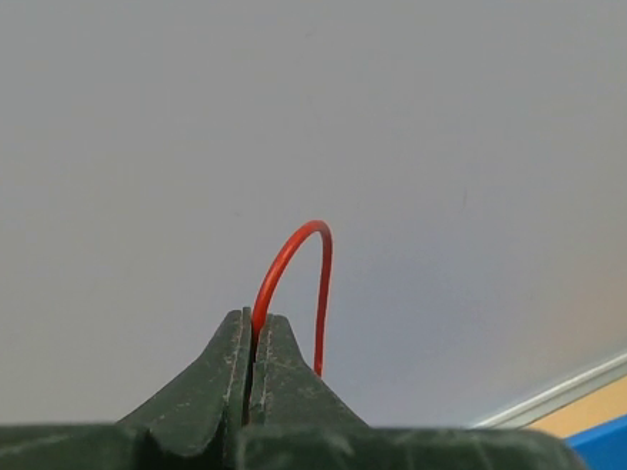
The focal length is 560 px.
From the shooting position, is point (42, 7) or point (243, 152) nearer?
point (42, 7)

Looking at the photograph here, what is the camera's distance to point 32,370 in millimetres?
394

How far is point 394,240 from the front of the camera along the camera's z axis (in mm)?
507

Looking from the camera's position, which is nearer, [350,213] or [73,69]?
[73,69]

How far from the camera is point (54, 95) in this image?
0.33 metres

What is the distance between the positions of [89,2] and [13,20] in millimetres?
42

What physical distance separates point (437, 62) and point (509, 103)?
0.09m

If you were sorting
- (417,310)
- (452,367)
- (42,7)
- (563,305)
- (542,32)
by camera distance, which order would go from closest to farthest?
(42,7) < (542,32) < (417,310) < (452,367) < (563,305)

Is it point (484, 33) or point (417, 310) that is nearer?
point (484, 33)

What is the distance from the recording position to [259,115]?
0.39m

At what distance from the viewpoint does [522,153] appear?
0.53m

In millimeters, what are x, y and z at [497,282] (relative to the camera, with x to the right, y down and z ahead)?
(194, 50, 599)

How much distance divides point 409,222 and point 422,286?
7.9 cm

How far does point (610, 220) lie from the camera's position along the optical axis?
642 mm

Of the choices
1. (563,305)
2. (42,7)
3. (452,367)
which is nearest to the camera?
(42,7)

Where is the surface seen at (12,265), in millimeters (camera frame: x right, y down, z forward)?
(-199, 20, 356)

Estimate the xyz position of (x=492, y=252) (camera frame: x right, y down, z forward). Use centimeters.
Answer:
(17.9, 1.8, 57.4)

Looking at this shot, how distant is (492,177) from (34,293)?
400 millimetres

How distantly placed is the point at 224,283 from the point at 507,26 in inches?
12.01

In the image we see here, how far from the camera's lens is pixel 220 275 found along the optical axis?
436mm

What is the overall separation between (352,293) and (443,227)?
10.6 centimetres

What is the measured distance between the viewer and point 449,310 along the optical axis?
0.58 metres

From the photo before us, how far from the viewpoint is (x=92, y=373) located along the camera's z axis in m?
0.42
